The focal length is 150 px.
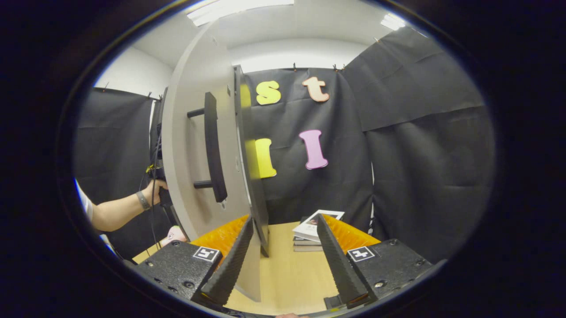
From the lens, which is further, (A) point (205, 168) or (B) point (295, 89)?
(B) point (295, 89)

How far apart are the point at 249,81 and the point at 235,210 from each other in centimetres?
109.6

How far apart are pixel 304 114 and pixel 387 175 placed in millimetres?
755

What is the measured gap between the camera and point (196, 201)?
13.0 centimetres

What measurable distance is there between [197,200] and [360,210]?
1135 mm

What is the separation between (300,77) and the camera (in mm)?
954

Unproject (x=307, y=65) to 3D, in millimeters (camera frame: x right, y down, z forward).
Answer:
(206, -988, 970)

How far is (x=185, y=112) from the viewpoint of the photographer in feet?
0.410

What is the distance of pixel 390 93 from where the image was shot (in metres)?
0.594

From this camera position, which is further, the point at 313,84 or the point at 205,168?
the point at 313,84

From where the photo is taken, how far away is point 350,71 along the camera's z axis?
84.2cm

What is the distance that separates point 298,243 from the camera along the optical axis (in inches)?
21.01

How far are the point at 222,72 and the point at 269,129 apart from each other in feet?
2.171

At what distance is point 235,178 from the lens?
0.347 m

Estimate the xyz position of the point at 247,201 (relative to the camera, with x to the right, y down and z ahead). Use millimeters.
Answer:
(-121, 147, 438)

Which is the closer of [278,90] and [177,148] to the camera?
[177,148]

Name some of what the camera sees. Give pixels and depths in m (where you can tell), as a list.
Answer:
- wooden table [287,278]
- single open cabinet door [194,145]: 0.149 m

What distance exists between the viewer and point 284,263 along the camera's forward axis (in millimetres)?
451
